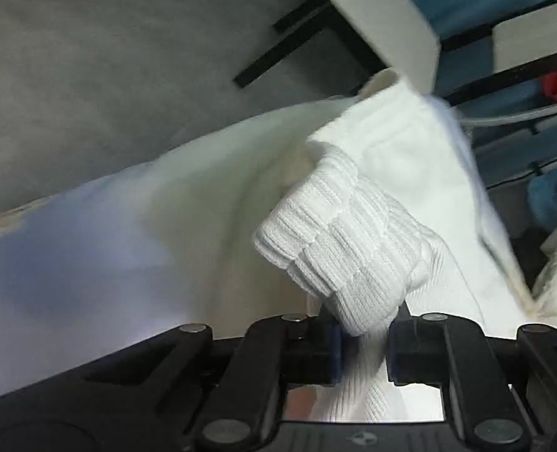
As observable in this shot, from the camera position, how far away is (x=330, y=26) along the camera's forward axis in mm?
1107

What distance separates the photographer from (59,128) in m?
0.966

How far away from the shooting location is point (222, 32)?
139.1 cm

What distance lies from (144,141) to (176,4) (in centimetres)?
48.7

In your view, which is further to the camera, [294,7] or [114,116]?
[294,7]

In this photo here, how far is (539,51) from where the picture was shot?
3.294 feet

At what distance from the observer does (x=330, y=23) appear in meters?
1.102

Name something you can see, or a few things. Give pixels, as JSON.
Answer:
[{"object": "white knitted garment", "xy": [360, 225]}]

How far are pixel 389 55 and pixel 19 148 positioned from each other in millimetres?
924

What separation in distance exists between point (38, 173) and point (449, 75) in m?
1.359

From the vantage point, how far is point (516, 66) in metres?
1.038

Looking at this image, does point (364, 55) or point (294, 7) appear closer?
point (364, 55)

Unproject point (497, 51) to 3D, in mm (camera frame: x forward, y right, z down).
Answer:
(1136, 591, -480)

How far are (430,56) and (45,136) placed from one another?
1.098 metres

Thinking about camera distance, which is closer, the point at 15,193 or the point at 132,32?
the point at 15,193

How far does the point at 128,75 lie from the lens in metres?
1.125

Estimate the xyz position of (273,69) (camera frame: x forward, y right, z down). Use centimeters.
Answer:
(150.1, -2.7, -51.1)

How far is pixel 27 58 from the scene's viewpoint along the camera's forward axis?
94.3cm
